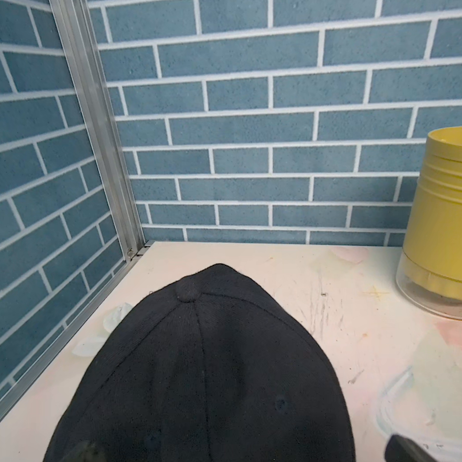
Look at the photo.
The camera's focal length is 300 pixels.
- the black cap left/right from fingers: 26 mm to the left
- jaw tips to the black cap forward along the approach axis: 49 mm
